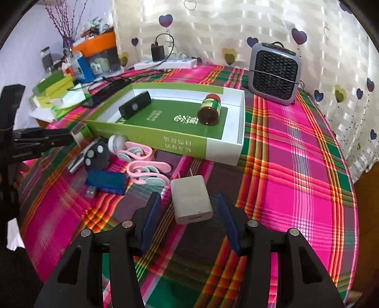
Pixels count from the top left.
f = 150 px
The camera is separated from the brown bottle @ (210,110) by 7.5 in.
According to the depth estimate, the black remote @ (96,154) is 6.4 in from the camera.
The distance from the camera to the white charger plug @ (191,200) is 4.7 in.
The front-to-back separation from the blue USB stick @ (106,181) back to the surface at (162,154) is 1.6 in.
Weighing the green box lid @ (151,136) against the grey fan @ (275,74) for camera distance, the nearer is the green box lid.
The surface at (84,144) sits 8.1 in from the camera.
